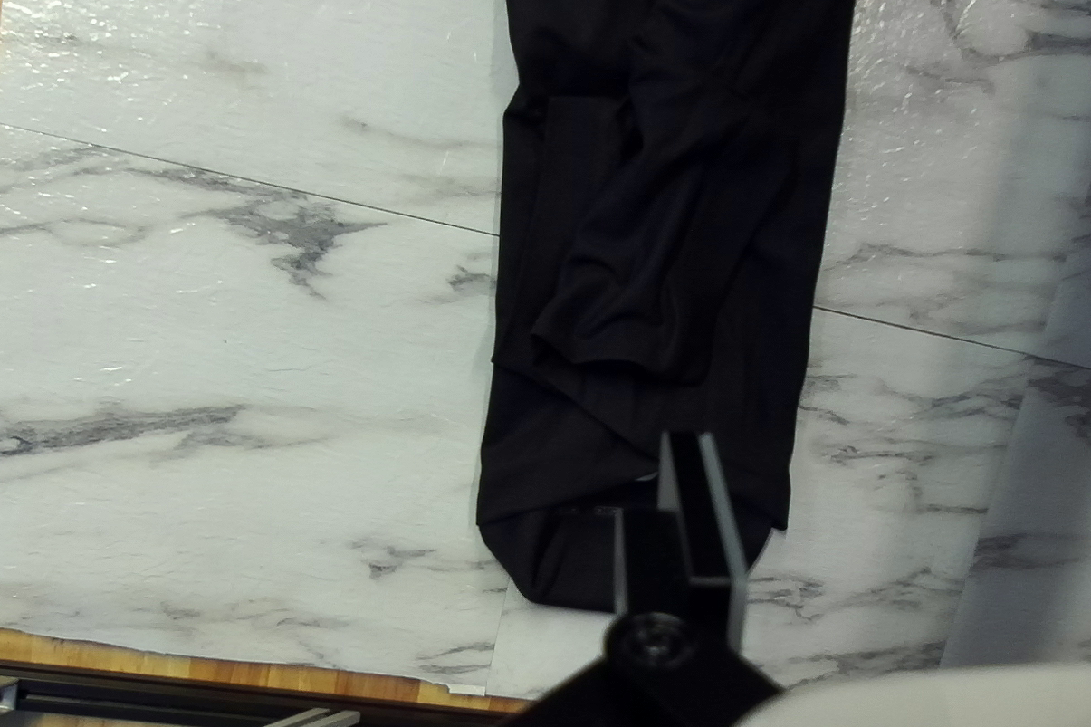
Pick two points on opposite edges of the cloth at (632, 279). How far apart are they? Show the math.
True size ~ 18.8 cm
Edges: (498, 274), (813, 288)
Size in the image = sqrt((813 - 498)**2 + (288 - 274)**2) = 315 px
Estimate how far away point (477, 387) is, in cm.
55.2
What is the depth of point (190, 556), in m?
0.54
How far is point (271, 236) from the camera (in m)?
0.51
